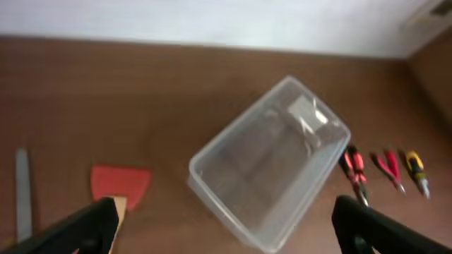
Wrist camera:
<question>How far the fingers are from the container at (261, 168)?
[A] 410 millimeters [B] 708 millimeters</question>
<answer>[A] 410 millimeters</answer>
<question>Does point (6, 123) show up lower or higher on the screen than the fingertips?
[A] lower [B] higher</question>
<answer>[B] higher</answer>
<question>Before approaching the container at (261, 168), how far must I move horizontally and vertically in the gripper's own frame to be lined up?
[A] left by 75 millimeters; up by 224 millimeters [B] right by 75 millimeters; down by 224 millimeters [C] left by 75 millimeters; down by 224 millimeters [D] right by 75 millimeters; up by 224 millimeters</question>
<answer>[B] right by 75 millimeters; down by 224 millimeters</answer>
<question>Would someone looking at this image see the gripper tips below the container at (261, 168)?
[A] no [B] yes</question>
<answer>[B] yes</answer>
